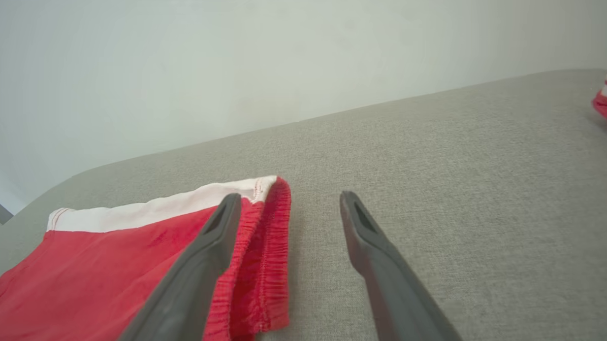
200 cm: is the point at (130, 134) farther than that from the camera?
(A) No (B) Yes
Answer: (A)
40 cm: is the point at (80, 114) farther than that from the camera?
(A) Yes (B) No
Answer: (A)
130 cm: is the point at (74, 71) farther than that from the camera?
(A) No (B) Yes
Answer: (A)
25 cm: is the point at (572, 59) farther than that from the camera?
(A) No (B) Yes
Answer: (B)
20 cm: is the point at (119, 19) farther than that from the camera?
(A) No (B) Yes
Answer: (B)
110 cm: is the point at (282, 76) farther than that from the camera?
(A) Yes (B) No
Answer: (B)
